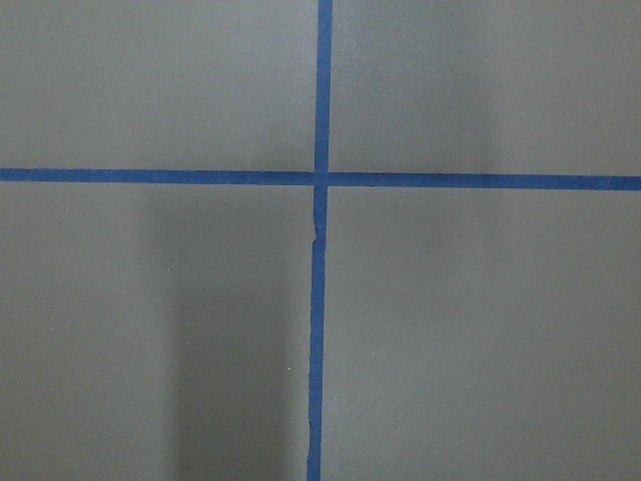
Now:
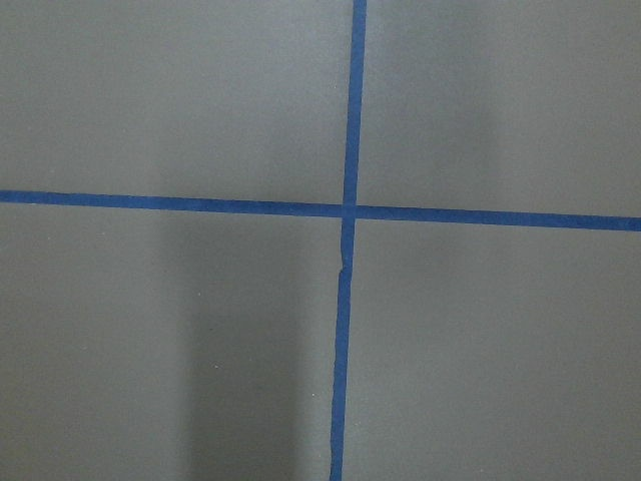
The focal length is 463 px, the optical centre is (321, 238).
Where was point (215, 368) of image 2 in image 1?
[188, 345]
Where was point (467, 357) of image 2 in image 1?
[446, 326]
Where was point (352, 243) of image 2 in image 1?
[325, 211]
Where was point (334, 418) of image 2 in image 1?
[311, 392]
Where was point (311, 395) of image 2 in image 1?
[288, 370]
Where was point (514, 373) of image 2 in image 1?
[495, 341]
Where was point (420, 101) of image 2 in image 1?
[392, 61]
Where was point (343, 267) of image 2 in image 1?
[316, 236]
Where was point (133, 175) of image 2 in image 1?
[96, 148]
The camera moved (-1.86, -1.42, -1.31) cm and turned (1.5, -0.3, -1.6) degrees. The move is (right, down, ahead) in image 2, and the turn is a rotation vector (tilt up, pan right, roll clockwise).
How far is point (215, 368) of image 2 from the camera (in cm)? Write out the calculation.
Same point in image 1: (188, 345)
Lens distortion: small
With the camera's turn undone = (188, 345) rotated by (-1.5, 0.3, 1.6) degrees = (187, 354)
Parallax in x = 187 − 215 = -28 px
Pixels from centre = 187 − 321 = -134 px
Depth = (focal length × move right − pixels from centre × move ahead) / parallax = (463 × (-1.86) − (-134) × (-1.31)) / (-28) = (-861.18 − 175.54) / (-28) = -1036.72 / (-28) = 37.0 cm
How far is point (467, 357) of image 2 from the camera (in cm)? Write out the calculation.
Same point in image 1: (446, 326)
Lens distortion: small
With the camera's turn undone = (446, 326) rotated by (-1.5, 0.3, 1.6) degrees = (447, 342)
Parallax in x = 447 − 467 = -20 px
Pixels from centre = 447 − 321 = 126 px
Depth = (focal length × move right − pixels from centre × move ahead) / parallax = (463 × (-1.86) − 126 × (-1.31)) / (-20) = (-861.18 − (-165.06)) / (-20) = -696.12 / (-20) = 34.8 cm
